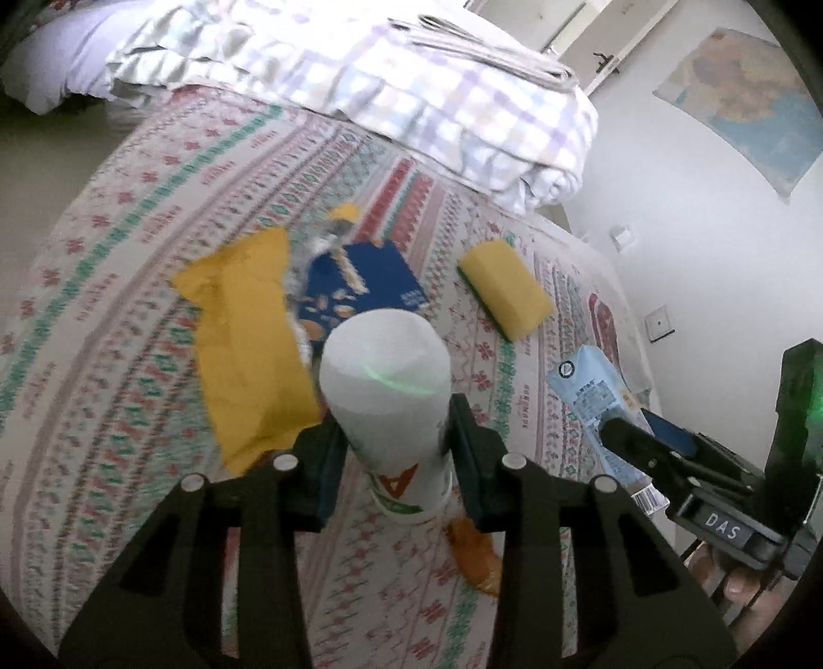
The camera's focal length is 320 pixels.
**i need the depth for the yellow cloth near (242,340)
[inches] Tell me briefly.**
Along the camera's viewing axis, the yellow cloth near (242,340) is 5.5in out.

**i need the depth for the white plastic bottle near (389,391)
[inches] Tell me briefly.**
Along the camera's viewing axis, the white plastic bottle near (389,391) is 3.1in out.

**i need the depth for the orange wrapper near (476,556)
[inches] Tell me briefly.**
Along the camera's viewing axis, the orange wrapper near (476,556) is 5.8in out.

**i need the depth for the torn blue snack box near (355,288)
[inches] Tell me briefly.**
Along the camera's viewing axis, the torn blue snack box near (355,288) is 7.3in out.

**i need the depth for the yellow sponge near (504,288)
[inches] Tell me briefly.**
Along the camera's viewing axis, the yellow sponge near (504,288) is 9.8in out.

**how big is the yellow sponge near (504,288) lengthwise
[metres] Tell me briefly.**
Physically, the yellow sponge near (504,288) is about 0.087m in length.

